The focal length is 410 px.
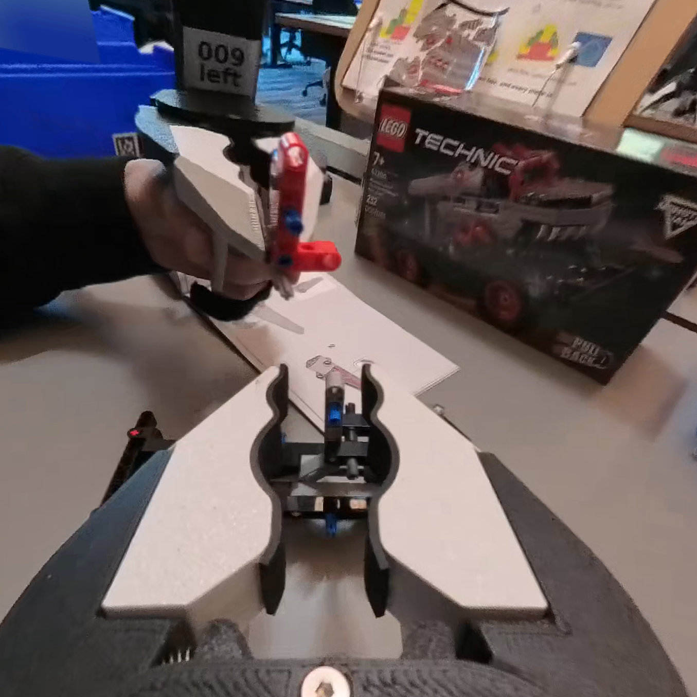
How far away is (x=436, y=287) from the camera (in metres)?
0.399

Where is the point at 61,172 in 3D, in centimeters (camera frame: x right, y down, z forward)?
(-17.7, -10.5, 26.2)

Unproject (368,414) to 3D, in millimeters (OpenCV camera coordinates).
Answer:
(6, 22, 128)

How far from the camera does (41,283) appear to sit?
0.903 ft

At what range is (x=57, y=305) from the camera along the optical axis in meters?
0.319

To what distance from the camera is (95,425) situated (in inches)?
9.19

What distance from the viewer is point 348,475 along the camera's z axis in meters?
0.185

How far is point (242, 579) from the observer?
62 mm

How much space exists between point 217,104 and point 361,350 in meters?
0.176

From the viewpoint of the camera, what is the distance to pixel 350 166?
686 mm

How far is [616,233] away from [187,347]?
0.983 ft

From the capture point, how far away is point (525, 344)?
36.0 centimetres

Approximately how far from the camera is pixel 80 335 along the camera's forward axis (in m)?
0.294

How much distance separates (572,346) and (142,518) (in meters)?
0.339

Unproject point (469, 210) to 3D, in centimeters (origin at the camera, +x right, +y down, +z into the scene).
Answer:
(9.4, -10.5, 35.3)
